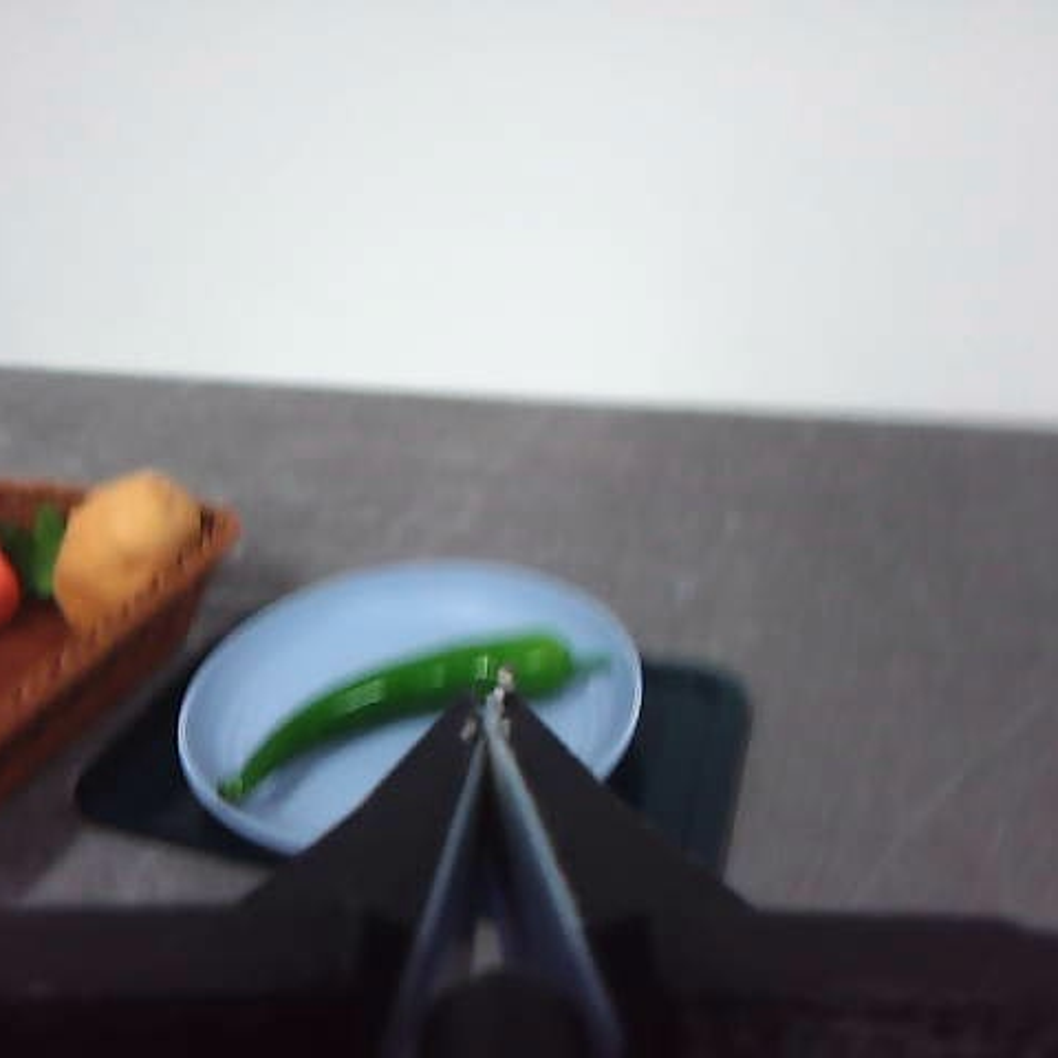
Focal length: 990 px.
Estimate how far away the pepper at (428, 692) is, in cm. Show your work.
Physical size ≈ 14.1 cm
Edge pixels: (254, 753), (567, 645)
Apparent size = √((567 - 254)² + (753 - 645)²) = 331 px
Depth = focal length · physical size / apparent size = 990 · 14.1 / 331 = 42.2 cm
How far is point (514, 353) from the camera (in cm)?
79.4
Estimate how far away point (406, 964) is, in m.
0.074
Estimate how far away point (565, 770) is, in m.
0.105
